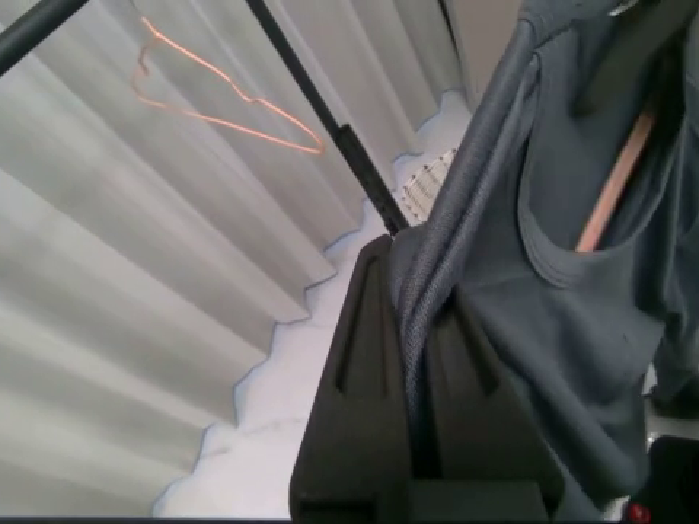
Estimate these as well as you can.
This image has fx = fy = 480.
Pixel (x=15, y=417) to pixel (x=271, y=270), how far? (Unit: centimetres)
roughly 72.5 centimetres
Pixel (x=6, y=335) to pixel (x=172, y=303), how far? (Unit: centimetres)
roughly 37.1 centimetres
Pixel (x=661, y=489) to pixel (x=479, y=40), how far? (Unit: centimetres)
roughly 141.0 centimetres
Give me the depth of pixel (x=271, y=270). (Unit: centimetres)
roughly 146.0 centimetres
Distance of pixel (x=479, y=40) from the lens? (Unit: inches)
roughly 62.6 inches
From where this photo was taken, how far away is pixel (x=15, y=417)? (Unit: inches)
roughly 42.5 inches
